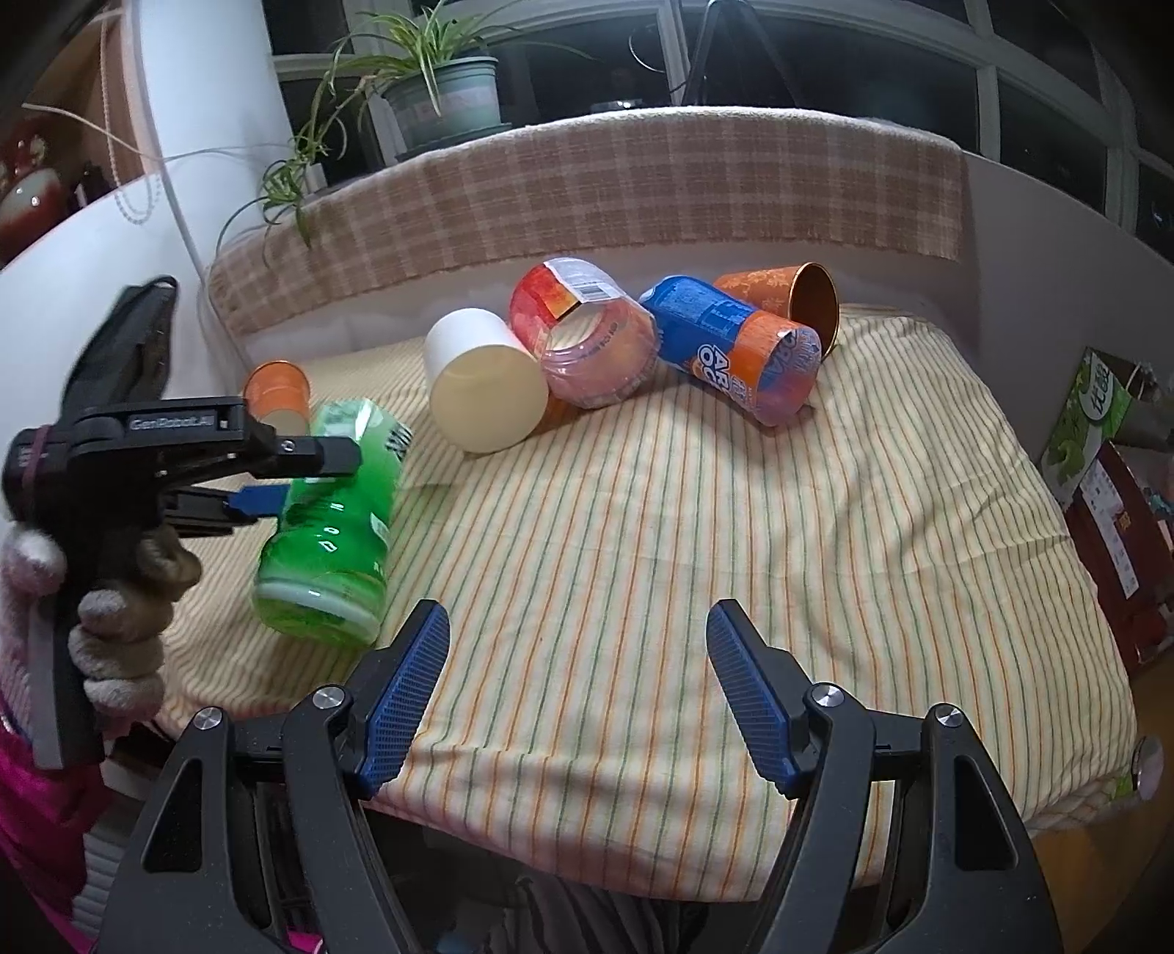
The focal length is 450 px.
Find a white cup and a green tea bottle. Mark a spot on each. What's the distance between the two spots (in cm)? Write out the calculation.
White cup: at (486, 385), depth ~ 25.7 cm
Green tea bottle: at (320, 584), depth ~ 16.3 cm
Offset across the image ~ 11.3 cm
Depth offset = 25.7 - 16.3 = 9.4 cm
Distance = sqrt(offset across the image**2 + depth offset**2) = sqrt(11.3**2 + 9.4**2) = 14.7 cm
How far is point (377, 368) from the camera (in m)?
0.429
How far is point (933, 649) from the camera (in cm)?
13.9
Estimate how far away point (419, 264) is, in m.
0.421
